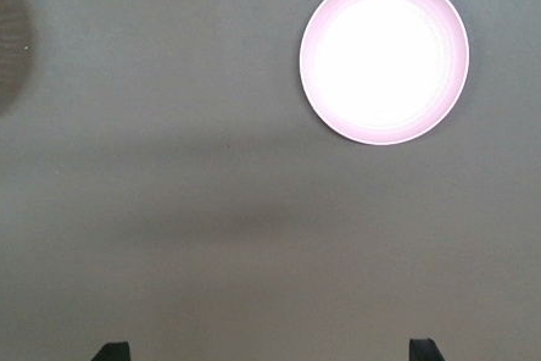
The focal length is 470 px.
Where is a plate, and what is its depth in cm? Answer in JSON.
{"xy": [384, 57], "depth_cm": 56.6}
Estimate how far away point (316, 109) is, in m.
0.58
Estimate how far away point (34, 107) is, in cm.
62.2
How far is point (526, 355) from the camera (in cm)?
65.2
